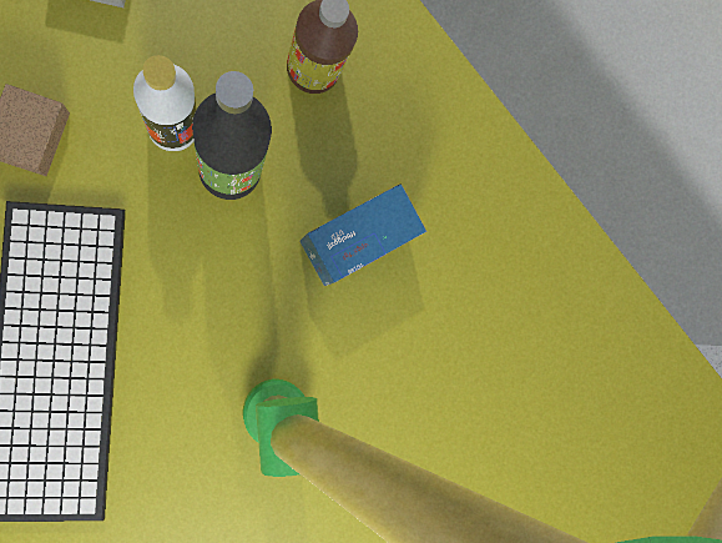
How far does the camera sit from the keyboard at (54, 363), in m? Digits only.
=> 0.784
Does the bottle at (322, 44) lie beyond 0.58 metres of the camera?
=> Yep.
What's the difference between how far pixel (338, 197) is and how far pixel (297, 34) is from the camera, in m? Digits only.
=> 0.117
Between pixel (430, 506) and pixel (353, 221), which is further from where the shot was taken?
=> pixel (353, 221)
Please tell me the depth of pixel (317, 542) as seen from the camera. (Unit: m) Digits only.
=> 0.842
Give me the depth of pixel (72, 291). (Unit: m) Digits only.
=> 0.790
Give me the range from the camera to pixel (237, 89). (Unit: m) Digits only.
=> 0.558
